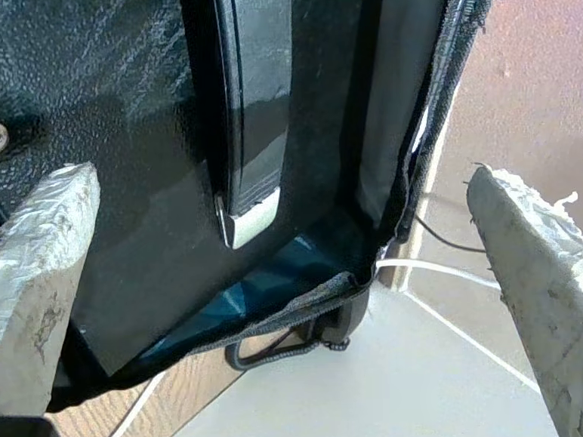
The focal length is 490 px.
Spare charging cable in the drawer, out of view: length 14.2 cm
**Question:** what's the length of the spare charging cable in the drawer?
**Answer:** The spare charging cable is 14.2 cm long.

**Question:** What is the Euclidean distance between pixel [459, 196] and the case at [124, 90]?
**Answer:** 43.3 cm.

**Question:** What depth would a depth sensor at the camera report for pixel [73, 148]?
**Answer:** 13.2 cm.

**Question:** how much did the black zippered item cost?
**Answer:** Can't tell from a photo.

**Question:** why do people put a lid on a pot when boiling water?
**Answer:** The lid traps heat and steam, so the water boils faster.

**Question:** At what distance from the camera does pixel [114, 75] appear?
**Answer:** 12.9 cm.

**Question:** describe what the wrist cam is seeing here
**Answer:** A black, leather-look item with a zippered edge hangs open between two gripper fingers wrapped in worn whitish material, with a pale surface and some cables behind it.

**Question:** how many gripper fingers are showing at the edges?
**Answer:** Two.

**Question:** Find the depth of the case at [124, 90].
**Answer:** 13.4 cm.

